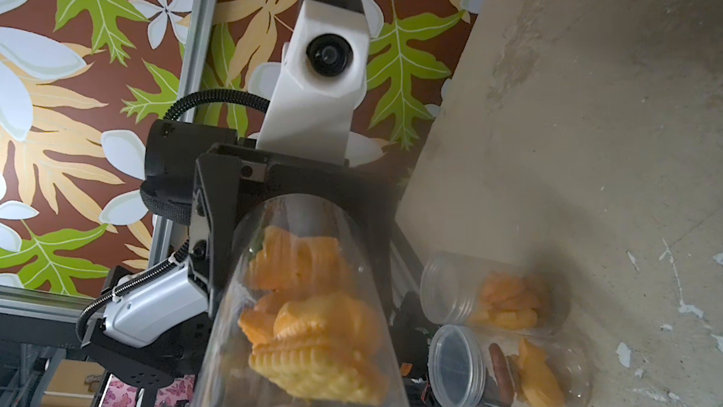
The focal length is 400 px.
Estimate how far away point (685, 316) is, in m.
0.289
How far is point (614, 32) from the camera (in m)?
0.390
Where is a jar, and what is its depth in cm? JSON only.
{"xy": [498, 371], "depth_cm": 33.7}
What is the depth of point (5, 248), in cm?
69.6
